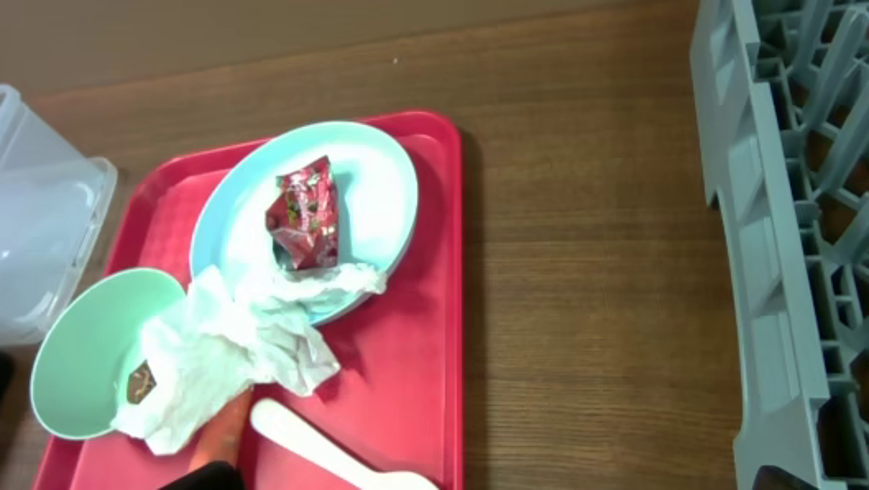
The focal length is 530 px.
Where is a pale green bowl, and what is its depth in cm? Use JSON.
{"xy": [91, 355], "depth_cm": 38.0}
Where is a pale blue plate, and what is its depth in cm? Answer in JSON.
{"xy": [375, 178], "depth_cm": 41.1}
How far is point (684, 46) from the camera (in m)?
0.417
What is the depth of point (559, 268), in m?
0.356
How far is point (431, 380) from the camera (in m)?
0.339
